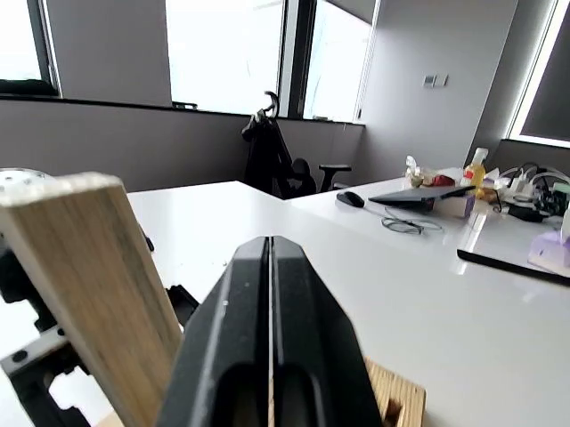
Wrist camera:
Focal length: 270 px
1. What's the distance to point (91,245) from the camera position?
Around 4.0in
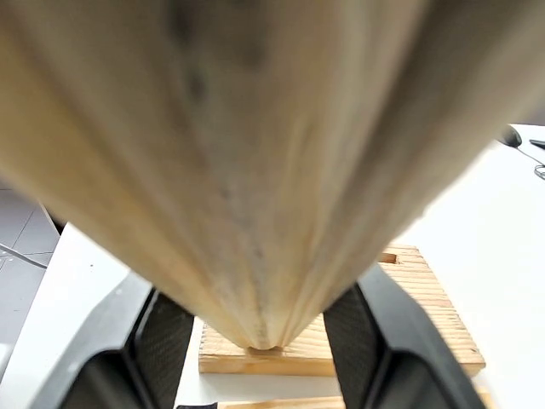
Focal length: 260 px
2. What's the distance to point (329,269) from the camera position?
Around 2.4in
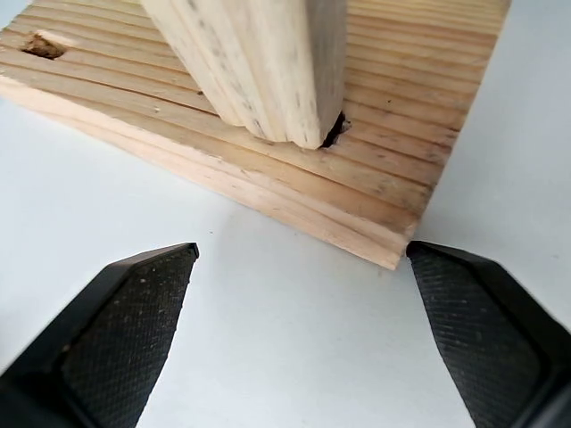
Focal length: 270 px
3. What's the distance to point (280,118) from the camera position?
Around 3.3in
